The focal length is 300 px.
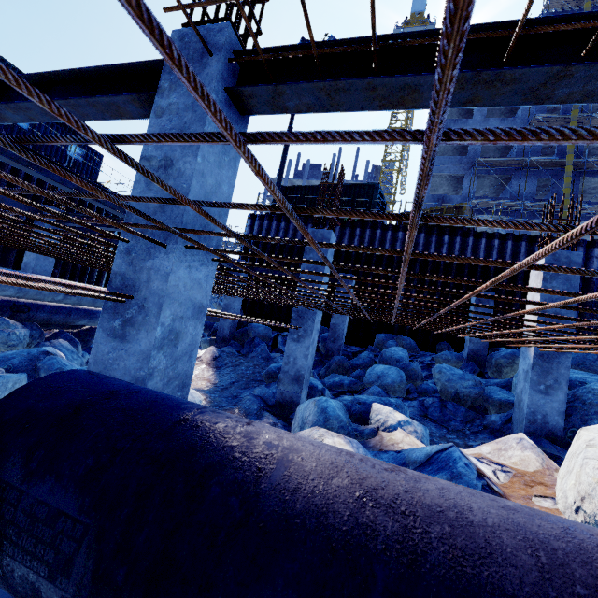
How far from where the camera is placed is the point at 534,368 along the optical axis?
5.77 metres

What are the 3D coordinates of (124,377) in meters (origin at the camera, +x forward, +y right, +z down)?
(2.37, -1.38, 0.62)

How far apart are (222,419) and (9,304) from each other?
9.83 m

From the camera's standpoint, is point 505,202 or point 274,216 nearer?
point 274,216

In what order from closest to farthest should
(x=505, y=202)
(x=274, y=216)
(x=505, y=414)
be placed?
(x=505, y=414) → (x=274, y=216) → (x=505, y=202)

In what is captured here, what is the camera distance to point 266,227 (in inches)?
641

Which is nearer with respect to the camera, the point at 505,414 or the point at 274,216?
the point at 505,414

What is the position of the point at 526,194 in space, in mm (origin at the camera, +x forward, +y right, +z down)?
(27094, 20617, -9440)

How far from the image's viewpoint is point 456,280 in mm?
1865

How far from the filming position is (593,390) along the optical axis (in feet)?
18.9

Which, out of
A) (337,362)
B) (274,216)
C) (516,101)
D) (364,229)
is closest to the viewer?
(516,101)

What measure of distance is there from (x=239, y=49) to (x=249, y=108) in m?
0.53

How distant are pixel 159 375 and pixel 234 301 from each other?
11.1 meters

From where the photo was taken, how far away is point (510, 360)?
9.25 metres

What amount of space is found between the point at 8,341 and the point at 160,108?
8083mm

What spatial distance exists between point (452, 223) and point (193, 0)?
348 cm

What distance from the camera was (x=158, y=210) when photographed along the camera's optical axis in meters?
2.51

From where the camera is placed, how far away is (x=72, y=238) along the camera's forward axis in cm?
299

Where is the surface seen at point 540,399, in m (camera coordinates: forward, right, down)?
(5.67, 4.58, 1.91)

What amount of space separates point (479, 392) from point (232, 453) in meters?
8.66

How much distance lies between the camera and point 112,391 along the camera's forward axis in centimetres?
110

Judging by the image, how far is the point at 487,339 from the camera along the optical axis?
614cm

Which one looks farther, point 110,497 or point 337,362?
point 337,362
